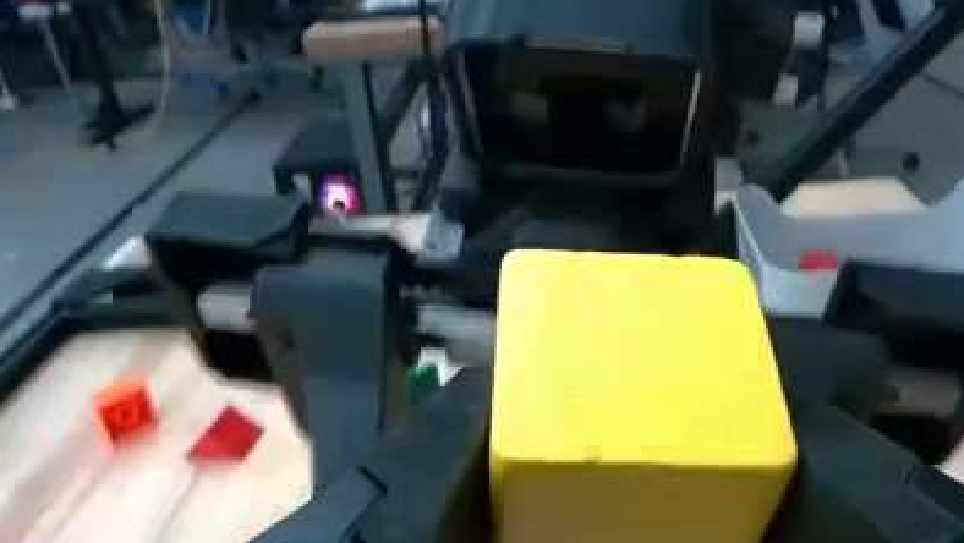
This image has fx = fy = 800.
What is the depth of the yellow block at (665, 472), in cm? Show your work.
Real span ≈ 2.9 cm
Opposite edges: (493, 472), (791, 472)
Apparent span = 791 - 493 = 298 px
Depth = focal length × real span / apparent span = 800 × 2.9 / 298 = 7.8 cm
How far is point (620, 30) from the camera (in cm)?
13.7
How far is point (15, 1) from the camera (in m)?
4.462
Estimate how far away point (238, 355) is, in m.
0.195
